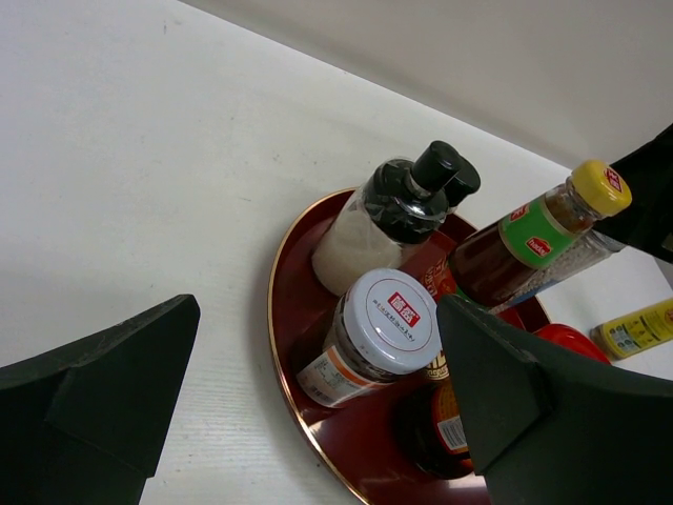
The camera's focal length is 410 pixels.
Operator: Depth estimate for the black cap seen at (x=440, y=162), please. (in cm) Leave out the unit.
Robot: 24.6
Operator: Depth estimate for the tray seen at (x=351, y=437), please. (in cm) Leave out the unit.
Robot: 28.1
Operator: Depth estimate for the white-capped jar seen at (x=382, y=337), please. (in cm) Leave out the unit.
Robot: 21.7
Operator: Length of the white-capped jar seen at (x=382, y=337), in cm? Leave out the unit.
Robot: 10.3
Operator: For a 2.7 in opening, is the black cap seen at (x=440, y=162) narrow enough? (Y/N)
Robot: Y
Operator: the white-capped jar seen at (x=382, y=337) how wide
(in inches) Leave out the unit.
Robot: 2.0
